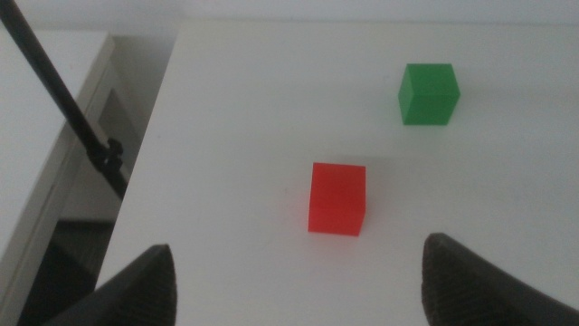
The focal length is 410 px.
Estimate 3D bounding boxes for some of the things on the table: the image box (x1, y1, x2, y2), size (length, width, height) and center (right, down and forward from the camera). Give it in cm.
1. red cube: [308, 162, 365, 236], [4.9, 4.8, 5.1], [4.4, 3.7, 38.1] cm
2. green cube: [398, 63, 460, 125], [5.2, 4.6, 5.2], [14.9, -7.1, 45.1] cm

